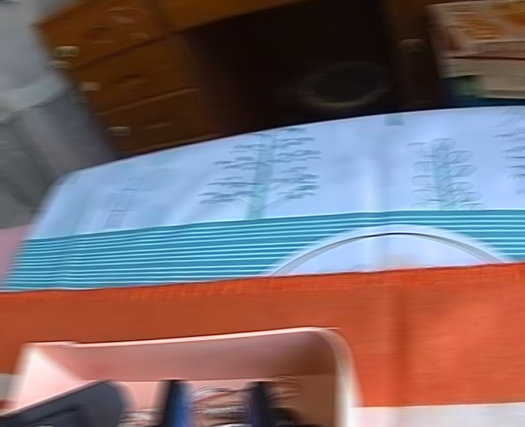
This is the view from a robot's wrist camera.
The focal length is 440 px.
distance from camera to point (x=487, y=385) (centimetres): 17.6
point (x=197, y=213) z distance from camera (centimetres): 32.6
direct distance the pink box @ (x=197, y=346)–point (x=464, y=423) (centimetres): 13.1
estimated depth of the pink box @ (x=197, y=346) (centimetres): 19.5
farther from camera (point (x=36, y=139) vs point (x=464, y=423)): point (x=36, y=139)
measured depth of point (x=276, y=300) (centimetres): 24.7
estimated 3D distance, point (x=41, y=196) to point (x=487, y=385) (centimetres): 147.0
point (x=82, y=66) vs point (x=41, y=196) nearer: point (x=82, y=66)
